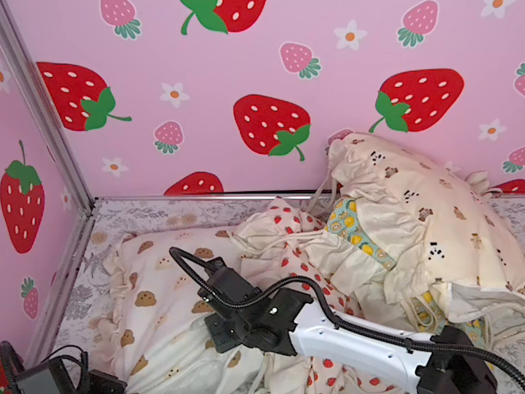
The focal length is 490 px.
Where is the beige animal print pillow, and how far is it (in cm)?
(450, 238), 87.2 cm
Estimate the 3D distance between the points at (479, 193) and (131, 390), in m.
0.921
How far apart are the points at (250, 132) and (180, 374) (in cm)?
58.9
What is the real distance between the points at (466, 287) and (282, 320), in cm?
38.0
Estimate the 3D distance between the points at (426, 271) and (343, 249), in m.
0.157
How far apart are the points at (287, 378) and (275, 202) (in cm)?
38.2
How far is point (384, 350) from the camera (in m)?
0.568
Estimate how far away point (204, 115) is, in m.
1.108
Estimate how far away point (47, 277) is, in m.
1.131
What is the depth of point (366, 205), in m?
0.914
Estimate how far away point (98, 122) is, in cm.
110.2
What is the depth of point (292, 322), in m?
0.635
